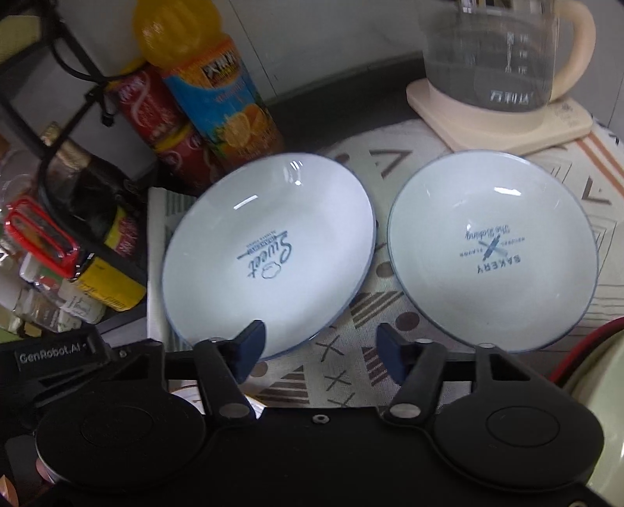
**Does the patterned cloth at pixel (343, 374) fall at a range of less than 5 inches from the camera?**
No.

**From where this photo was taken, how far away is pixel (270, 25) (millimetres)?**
253 millimetres.

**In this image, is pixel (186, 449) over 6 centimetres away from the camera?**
No.

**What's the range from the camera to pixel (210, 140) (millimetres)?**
276 millimetres.

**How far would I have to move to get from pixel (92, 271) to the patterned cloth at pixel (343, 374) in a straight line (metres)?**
0.237 metres.

